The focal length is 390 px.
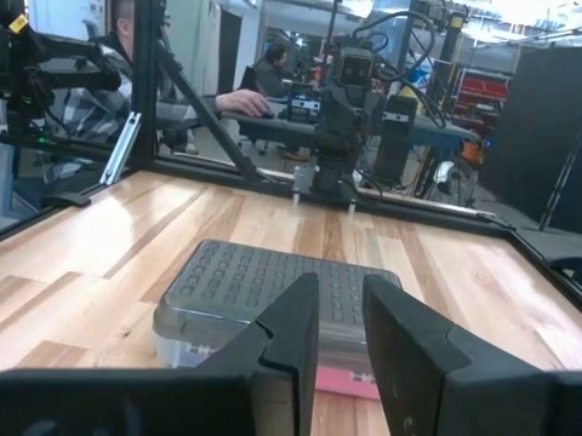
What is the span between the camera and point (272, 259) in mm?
378

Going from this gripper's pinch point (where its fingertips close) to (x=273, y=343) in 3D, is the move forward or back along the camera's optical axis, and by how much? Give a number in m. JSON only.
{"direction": "back", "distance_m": 0.042}

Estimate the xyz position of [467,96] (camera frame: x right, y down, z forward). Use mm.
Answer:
(2252, -1553, 4920)

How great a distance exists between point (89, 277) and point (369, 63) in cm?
45.7

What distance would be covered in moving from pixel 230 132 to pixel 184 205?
0.700 ft

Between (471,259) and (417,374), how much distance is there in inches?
24.45

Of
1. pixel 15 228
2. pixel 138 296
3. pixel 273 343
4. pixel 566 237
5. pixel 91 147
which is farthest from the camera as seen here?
pixel 566 237

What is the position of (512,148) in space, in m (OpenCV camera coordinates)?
(2.606, -0.821, 4.516)

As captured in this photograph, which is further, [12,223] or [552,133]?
[552,133]

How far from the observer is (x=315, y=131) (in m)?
0.727

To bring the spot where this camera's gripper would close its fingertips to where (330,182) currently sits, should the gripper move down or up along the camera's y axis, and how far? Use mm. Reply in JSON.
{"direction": "up", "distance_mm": 87}

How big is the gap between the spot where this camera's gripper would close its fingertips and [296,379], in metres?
0.052

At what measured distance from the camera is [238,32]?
4.818 metres

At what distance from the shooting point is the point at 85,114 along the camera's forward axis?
0.824 meters

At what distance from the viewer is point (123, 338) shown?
1.108 ft

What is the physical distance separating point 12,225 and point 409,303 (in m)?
0.539

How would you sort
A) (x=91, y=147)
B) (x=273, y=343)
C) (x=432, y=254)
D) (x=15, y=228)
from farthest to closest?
1. (x=91, y=147)
2. (x=432, y=254)
3. (x=15, y=228)
4. (x=273, y=343)

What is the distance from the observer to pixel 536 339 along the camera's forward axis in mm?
439

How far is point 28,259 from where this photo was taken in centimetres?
42.3

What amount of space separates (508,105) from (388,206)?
4714mm

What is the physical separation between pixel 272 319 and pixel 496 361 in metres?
0.039

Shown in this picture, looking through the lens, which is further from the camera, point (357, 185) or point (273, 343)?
point (357, 185)

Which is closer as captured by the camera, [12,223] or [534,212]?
[12,223]

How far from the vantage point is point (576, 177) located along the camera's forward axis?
3.712 metres

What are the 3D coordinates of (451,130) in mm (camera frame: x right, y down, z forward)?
(507, -277, 1220)

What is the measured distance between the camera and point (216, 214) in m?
0.622

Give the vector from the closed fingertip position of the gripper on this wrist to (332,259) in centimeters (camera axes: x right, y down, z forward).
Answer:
(4.5, 3.9, 43.8)
